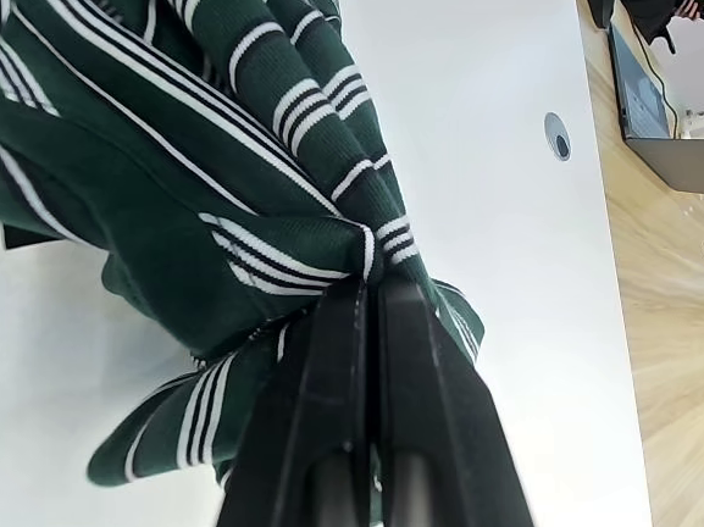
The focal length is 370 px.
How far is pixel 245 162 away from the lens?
0.10m

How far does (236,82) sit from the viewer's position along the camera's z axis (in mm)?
95

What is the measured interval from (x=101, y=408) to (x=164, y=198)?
9.1 centimetres

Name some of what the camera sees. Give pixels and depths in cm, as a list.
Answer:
- striped cloth [188,149]: 9.9 cm

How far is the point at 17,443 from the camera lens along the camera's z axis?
0.407 feet

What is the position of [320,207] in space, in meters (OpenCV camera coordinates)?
(-0.008, -0.014, 0.093)

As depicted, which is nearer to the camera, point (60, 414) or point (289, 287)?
point (289, 287)

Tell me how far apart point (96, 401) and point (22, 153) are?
3.46 inches

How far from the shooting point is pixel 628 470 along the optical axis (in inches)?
14.07

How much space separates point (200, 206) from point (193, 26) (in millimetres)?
46

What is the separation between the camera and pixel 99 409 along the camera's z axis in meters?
0.14

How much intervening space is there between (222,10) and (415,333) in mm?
91

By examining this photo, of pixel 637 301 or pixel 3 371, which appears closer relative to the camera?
pixel 3 371

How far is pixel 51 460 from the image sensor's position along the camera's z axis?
0.419 feet

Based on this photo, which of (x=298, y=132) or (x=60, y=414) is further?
(x=60, y=414)

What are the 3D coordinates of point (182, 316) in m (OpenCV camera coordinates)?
(-0.045, 0.014, 0.100)

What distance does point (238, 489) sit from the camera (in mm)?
49

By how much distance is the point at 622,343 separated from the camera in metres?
0.40
